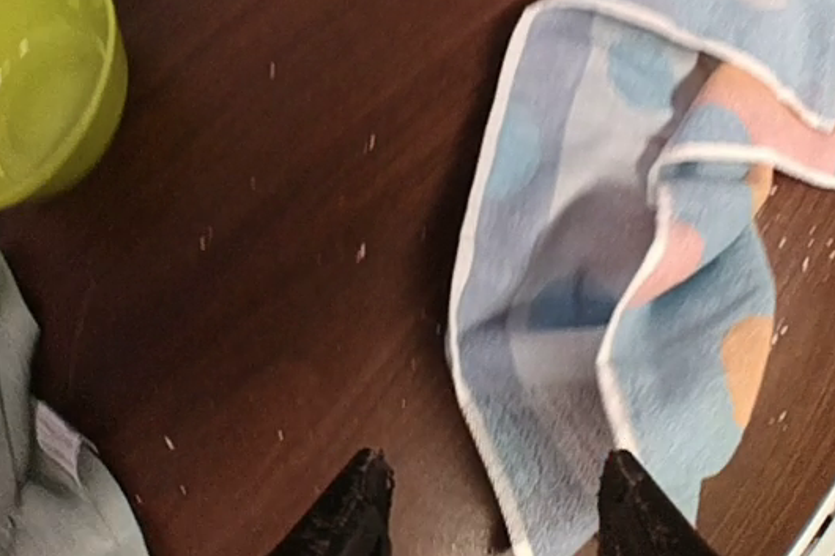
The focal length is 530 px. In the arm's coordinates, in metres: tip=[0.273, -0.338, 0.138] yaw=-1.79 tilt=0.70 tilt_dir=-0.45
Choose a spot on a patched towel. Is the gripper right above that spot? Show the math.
Patched towel: pixel (563, 341)
Spot straight below the gripper: (437, 402)
Offset right in the picture ≈ 0.051 m
Offset up in the picture ≈ 0.027 m
Picture right, in the arm's axes = (cos(yaw), sin(yaw)) = (cos(-1.79), sin(-1.79)) = (-0.217, -0.976)
Picture up, in the arm's axes = (-sin(yaw), cos(yaw)) = (0.976, -0.217)
Move = offset right · picture right + offset up · picture up = 0.051 · (-0.217, -0.976) + 0.027 · (0.976, -0.217) = (0.015, -0.056) m
Target = tip + move = (0.273, -0.338) + (0.015, -0.056) = (0.288, -0.394) m
Length of the move = √(0.015² + (-0.056)²) = 0.058 m
Lined up (within 0.02 m)? 0.058 ≥ 0.02, so no
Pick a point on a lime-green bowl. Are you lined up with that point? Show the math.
Lime-green bowl: pixel (49, 65)
Spot straight below the gripper: (437, 402)
Offset right in the picture ≈ -0.198 m
Offset up in the picture ≈ 0.139 m
Picture right, in the arm's axes = (cos(yaw), sin(yaw)) = (cos(-1.79), sin(-1.79)) = (-0.217, -0.976)
Picture up, in the arm's axes = (-sin(yaw), cos(yaw)) = (0.976, -0.217)
Move = offset right · picture right + offset up · picture up = -0.198 · (-0.217, -0.976) + 0.139 · (0.976, -0.217) = (0.179, 0.163) m
Target = tip + move = (0.273, -0.338) + (0.179, 0.163) = (0.452, -0.175) m
Length of the move = √(0.179² + 0.163²) = 0.242 m
Lined up (within 0.02 m)? 0.242 ≥ 0.02, so no
